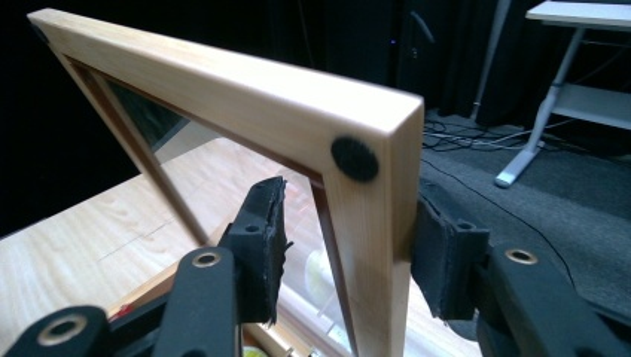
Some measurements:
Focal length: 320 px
- Can you tell how far the spot at pixel <29, 246> is from the camera? Roughly is fine.
- 0.4 meters
